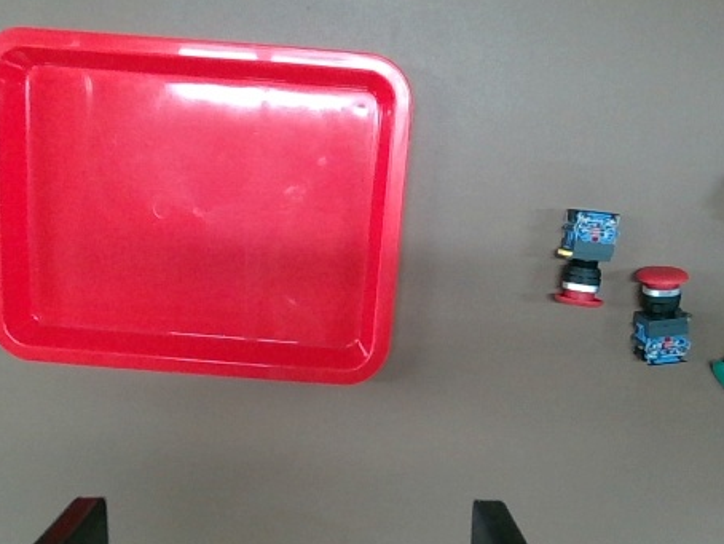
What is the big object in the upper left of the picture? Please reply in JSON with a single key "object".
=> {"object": "red plastic tray"}
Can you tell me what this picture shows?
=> An empty red tray sits on a plain grey surface beside two push-button switches with red caps, with part of a green object at the right edge and dark gripper tips at the bottom.
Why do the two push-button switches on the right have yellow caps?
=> Their caps are actually red, not yellow.
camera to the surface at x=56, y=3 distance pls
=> Somewhere near 46.9cm.
